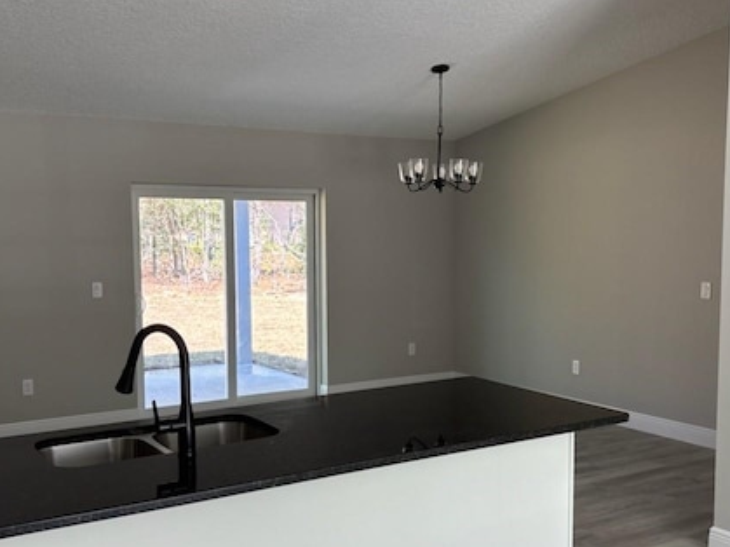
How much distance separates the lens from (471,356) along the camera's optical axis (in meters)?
7.42

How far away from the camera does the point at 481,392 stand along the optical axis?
2892 mm

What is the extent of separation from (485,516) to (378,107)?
4.20 m

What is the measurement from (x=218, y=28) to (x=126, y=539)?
121 inches

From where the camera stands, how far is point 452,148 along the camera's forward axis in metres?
7.53

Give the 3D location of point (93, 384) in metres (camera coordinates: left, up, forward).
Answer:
(2.04, -0.83, 5.69)

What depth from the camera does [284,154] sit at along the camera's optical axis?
653cm

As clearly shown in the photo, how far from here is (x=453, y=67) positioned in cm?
522

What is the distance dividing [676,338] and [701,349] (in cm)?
21

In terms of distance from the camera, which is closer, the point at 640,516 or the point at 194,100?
the point at 640,516

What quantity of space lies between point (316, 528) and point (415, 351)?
17.2ft

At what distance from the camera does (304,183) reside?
6.64 meters

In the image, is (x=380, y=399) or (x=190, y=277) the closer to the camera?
(x=380, y=399)

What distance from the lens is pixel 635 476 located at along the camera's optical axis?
453cm

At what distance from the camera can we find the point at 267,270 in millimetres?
6562

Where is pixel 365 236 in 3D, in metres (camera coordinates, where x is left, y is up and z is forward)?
(0.00, 0.34, 6.98)

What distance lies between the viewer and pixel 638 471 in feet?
15.2

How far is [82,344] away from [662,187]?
4346mm

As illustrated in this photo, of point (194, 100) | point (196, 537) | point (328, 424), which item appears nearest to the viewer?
point (196, 537)

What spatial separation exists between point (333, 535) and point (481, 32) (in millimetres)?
3402

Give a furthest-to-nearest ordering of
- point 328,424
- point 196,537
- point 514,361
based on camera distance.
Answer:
point 514,361 > point 328,424 > point 196,537

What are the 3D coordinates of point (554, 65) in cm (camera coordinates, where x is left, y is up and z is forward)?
(-134, 147, 546)

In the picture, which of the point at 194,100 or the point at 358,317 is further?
the point at 358,317
